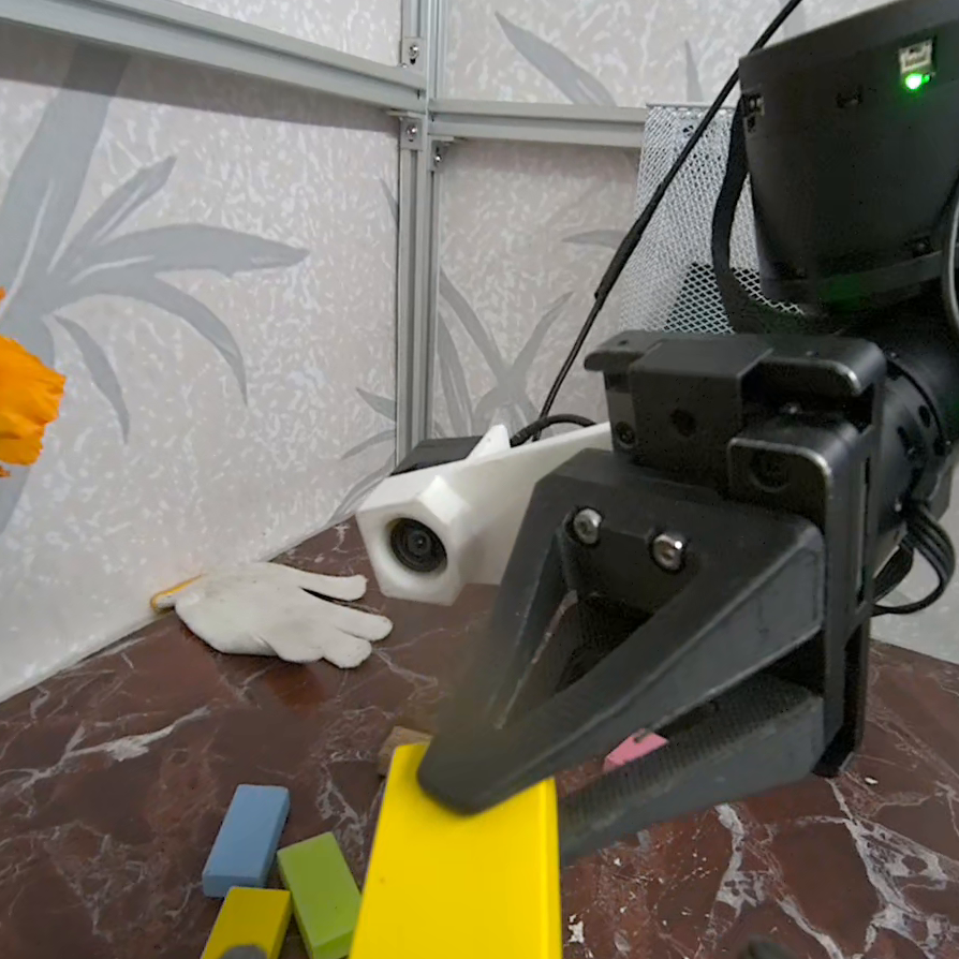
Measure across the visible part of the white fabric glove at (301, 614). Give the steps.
Physical span: about 19.9 cm
Opposite edges: (156, 595), (390, 627)
Span in pixels = sqrt((390 - 156)^2 + (627 - 595)^2) = 236 px
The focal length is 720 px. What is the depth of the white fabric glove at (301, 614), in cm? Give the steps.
Distance = focal length * physical span / span in pixels = 720 * 19.9 / 236 = 60.7 cm
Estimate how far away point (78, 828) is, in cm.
39.8
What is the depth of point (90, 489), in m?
0.546
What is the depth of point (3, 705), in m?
0.479
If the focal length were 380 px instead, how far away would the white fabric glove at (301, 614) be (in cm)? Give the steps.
Distance = focal length * physical span / span in pixels = 380 * 19.9 / 236 = 32.0 cm
